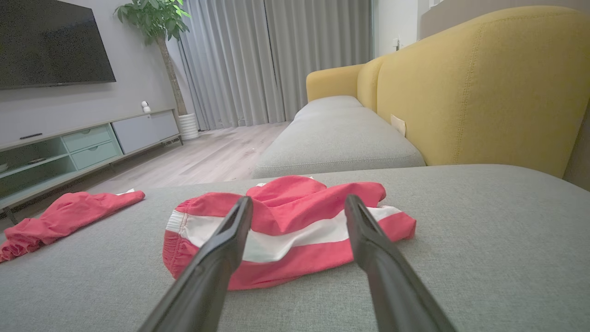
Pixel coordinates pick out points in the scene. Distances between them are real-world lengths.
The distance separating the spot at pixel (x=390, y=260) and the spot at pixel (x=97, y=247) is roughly 44.8 cm.
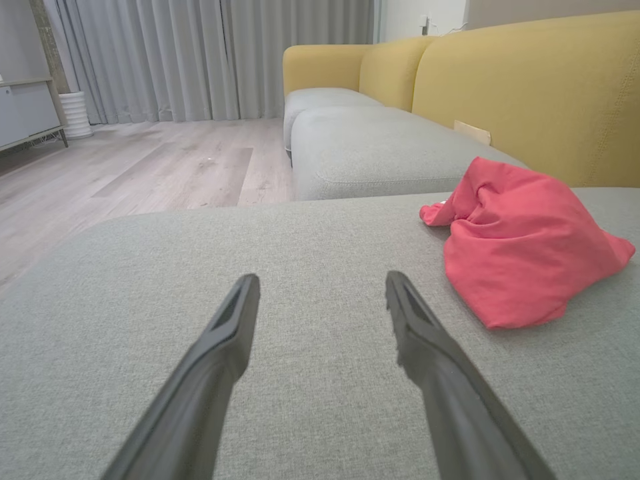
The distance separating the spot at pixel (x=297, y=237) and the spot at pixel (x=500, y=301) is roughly 22.3 cm.
